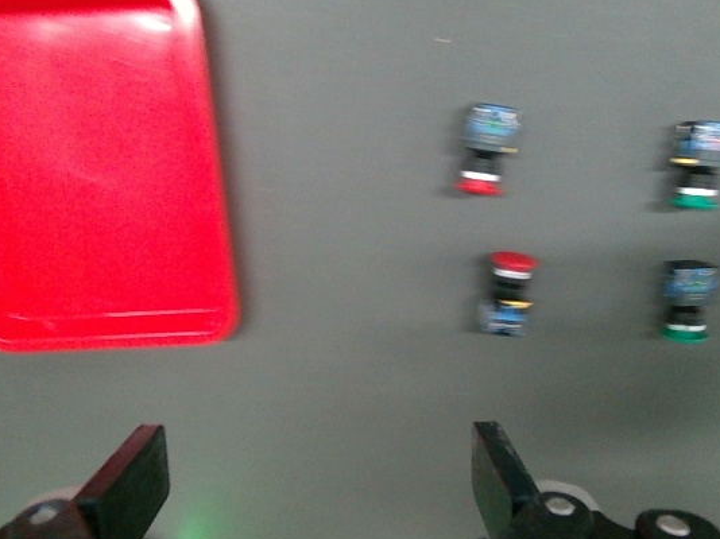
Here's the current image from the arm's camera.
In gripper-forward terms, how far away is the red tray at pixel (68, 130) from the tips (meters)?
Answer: Around 0.326 m forward.
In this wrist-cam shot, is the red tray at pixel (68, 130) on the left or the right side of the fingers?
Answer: Looks like left.
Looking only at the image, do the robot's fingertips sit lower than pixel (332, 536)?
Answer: No.
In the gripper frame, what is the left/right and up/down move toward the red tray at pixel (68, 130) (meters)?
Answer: Shift 0.253 m left and 0.154 m up.
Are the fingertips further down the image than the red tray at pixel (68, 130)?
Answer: Yes.
